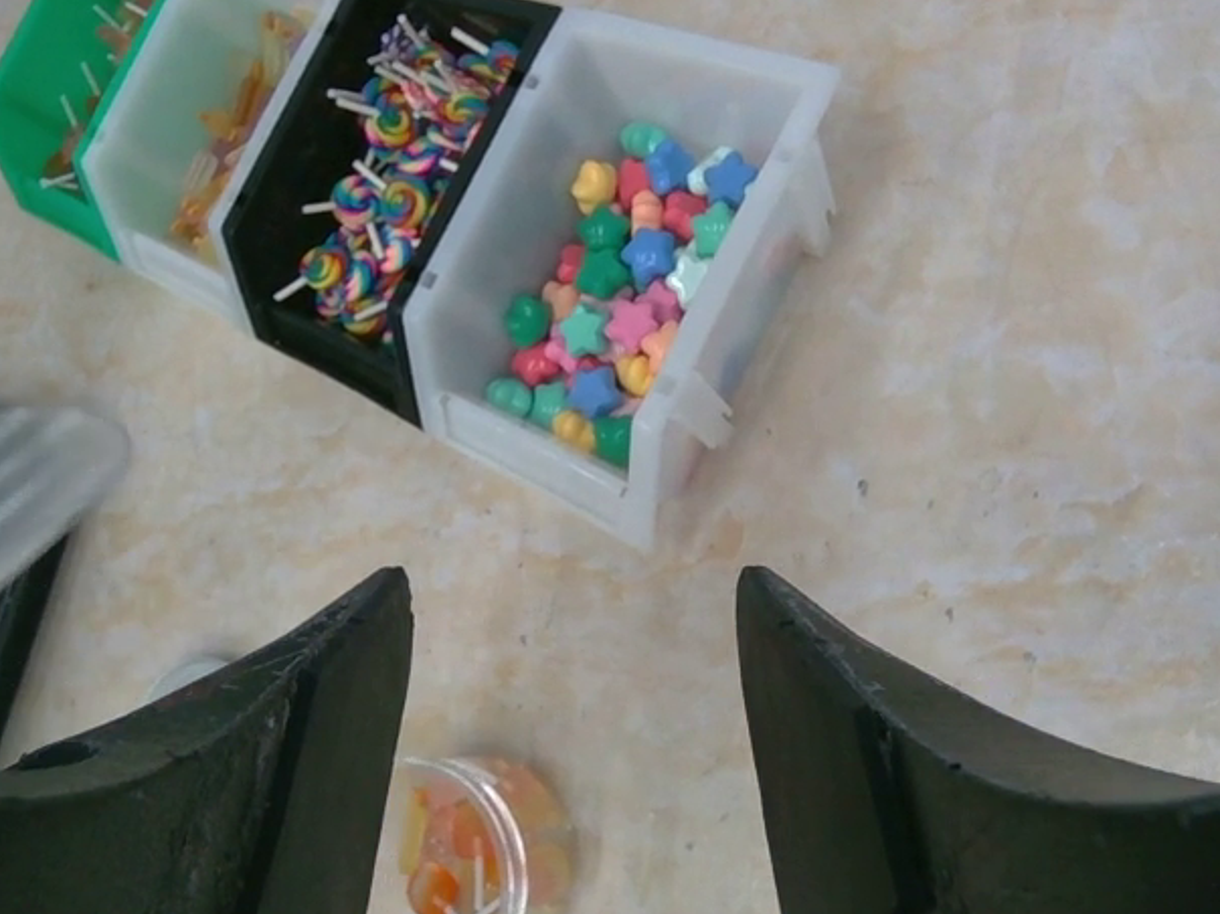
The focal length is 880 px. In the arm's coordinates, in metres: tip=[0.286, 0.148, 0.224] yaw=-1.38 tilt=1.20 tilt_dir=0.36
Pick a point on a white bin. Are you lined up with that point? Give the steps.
White bin: pixel (624, 71)
Where the gripper would land if lowered vertically: (803, 663)
Gap right in the image ≈ -0.043 m
Gap up in the image ≈ 0.230 m
Image right, in the arm's axes = (cos(yaw), sin(yaw)) = (cos(-1.38), sin(-1.38)) = (0.190, -0.982)
Image up, in the arm's axes = (-sin(yaw), cos(yaw)) = (0.982, 0.190)
Move = gap right * image right + gap up * image up = -0.043 * (0.190, -0.982) + 0.230 * (0.982, 0.190) = (0.218, 0.086) m
Goal = tip + move = (0.286, 0.148) + (0.218, 0.086) = (0.504, 0.234) m
Distance to move = sqrt(0.218^2 + 0.086^2) = 0.234 m
Lined up (within 0.02 m)? 0.234 >= 0.02, so no
